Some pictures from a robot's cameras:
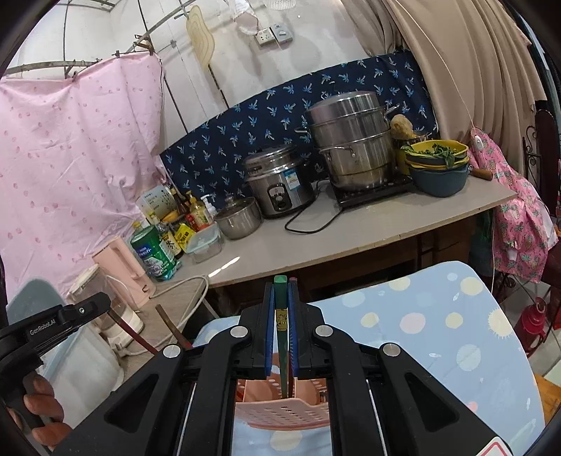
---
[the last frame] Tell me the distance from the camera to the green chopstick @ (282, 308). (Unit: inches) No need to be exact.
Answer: 5
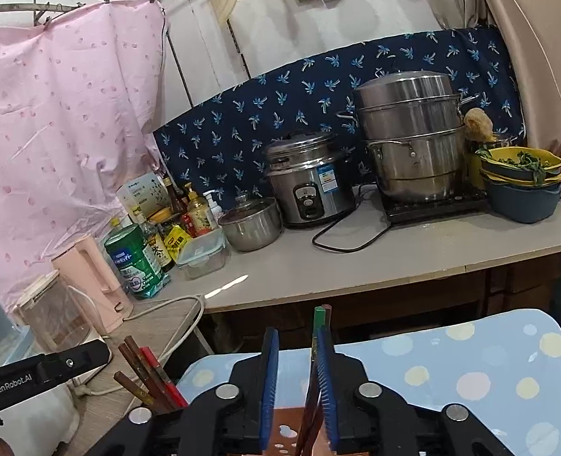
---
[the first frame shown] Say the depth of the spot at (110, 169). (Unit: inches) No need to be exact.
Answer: 29
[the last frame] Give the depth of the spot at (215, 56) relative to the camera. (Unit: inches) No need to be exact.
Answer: 41
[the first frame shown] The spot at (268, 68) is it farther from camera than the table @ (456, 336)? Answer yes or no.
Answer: yes
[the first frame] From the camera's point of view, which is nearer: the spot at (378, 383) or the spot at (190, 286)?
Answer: spot at (378, 383)
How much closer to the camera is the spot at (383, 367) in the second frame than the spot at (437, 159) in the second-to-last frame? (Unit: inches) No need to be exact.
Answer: 4
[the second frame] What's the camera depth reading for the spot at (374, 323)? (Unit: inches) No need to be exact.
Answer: 27
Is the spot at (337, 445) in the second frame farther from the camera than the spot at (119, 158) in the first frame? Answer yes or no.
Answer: no
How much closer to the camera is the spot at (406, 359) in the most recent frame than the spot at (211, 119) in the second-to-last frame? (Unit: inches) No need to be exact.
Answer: 23
